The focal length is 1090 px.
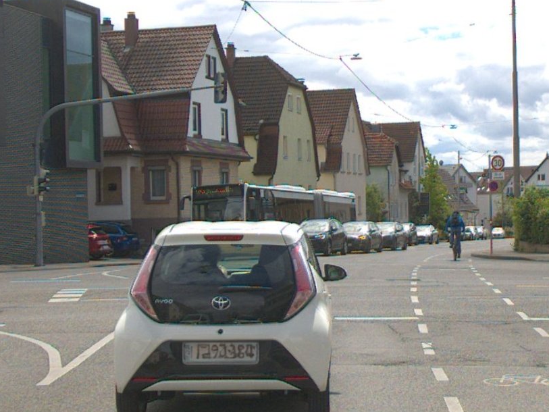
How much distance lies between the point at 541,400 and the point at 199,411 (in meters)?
2.98

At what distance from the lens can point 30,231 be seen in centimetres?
4051

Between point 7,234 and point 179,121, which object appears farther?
point 179,121

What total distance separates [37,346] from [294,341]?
20.9 feet

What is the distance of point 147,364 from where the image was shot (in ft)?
25.1

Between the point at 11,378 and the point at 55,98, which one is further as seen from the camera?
the point at 55,98

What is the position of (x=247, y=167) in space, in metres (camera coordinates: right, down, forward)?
(-1.58, -2.22, 65.73)

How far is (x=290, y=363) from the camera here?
297 inches

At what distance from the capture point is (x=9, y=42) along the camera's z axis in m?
39.4

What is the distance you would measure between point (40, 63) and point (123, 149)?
34.1 ft

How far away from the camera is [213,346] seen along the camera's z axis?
758cm

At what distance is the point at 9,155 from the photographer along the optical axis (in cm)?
3926

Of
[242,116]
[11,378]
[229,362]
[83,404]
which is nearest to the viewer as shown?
[229,362]

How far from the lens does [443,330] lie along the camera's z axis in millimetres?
14764

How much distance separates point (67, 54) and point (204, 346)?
3609cm

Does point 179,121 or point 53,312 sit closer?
point 53,312

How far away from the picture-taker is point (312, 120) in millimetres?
72542

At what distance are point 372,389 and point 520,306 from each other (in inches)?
345

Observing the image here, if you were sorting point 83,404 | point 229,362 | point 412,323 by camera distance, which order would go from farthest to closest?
point 412,323
point 83,404
point 229,362

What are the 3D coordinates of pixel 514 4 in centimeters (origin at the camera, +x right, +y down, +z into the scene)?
(1061, -850, 4761)

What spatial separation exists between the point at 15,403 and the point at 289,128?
59167 millimetres

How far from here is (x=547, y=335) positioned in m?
14.3

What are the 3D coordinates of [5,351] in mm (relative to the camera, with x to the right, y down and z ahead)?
(-3125, 1616, 12969)
